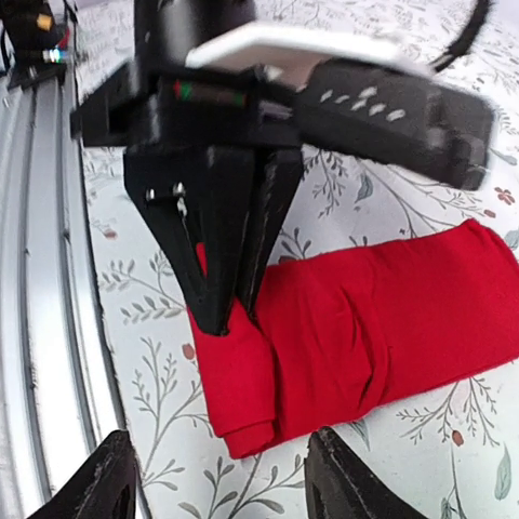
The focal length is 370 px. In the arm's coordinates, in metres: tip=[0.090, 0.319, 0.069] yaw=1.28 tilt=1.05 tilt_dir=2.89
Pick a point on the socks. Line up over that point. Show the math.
Socks: at (376, 325)
Spot straight below the gripper: (230, 455)
Gap right in the picture: about 0.069 m
Gap up in the picture: about 0.052 m
Picture right, in the arm's axes = (cos(yaw), sin(yaw)) = (cos(1.28), sin(1.28)) = (0.287, 0.958)
Picture up, in the arm's axes = (-sin(yaw), cos(yaw)) = (-0.958, 0.287)
Move = gap right * picture right + gap up * picture up = 0.069 * (0.287, 0.958) + 0.052 * (-0.958, 0.287) = (-0.030, 0.081) m
Goal = tip + move = (0.090, 0.319) + (-0.030, 0.081) = (0.060, 0.400) m
Distance to move = sqrt((-0.030)^2 + 0.081^2) = 0.086 m
Lined up before moving (within 0.02 m)? 0.086 >= 0.02, so no
